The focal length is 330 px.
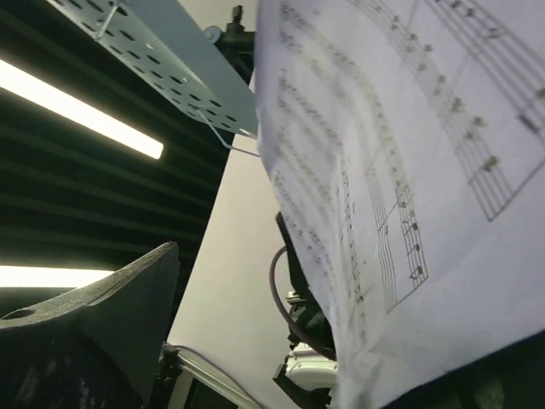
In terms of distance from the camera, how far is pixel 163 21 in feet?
0.82

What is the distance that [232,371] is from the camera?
3.163ft

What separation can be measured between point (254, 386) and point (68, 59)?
5.822 feet

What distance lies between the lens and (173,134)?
7.875ft

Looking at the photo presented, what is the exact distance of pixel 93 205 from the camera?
2.01 m

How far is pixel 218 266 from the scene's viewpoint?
3.474 ft

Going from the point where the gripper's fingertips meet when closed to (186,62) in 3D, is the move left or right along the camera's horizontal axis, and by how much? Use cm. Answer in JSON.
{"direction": "left", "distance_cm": 7.0}

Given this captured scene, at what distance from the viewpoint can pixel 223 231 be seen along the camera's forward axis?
3.513ft

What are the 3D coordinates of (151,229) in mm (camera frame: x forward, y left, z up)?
(2471, 920, -168)

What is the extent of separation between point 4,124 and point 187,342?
1.31m

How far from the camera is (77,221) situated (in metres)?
1.96

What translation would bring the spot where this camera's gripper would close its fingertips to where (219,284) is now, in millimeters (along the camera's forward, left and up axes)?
(895, 169, -222)

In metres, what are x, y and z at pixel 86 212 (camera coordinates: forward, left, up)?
(1.984, 1.130, -0.034)

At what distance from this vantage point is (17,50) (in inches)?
59.05

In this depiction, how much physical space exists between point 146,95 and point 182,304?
1540 millimetres

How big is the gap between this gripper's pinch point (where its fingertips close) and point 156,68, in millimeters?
398

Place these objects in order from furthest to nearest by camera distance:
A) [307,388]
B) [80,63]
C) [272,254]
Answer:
[80,63], [272,254], [307,388]

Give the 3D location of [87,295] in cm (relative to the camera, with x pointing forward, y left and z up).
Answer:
(8.8, 5.0, -2.4)

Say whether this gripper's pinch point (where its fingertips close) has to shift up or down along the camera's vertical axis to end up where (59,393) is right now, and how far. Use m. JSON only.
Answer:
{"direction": "down", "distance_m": 0.019}

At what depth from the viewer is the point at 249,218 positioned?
102.3cm

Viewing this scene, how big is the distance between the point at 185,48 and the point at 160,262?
21.5cm

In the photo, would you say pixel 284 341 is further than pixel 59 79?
No

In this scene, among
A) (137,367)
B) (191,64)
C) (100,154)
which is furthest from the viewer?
(100,154)

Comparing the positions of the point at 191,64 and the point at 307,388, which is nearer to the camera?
the point at 191,64

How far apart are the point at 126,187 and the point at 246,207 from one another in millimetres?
1438

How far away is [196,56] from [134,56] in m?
0.21
